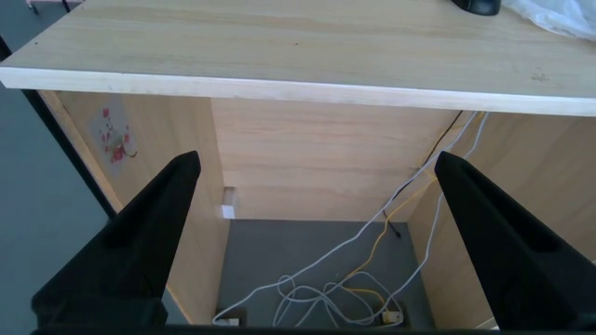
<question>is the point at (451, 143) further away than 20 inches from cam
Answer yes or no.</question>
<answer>Yes</answer>
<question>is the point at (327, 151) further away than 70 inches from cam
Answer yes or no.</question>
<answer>No</answer>
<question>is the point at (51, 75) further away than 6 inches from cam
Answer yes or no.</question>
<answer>Yes</answer>
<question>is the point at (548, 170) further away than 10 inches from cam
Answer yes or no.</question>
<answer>Yes</answer>
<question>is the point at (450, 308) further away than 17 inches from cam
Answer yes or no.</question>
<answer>Yes</answer>
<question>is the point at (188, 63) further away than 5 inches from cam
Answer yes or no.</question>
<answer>Yes</answer>
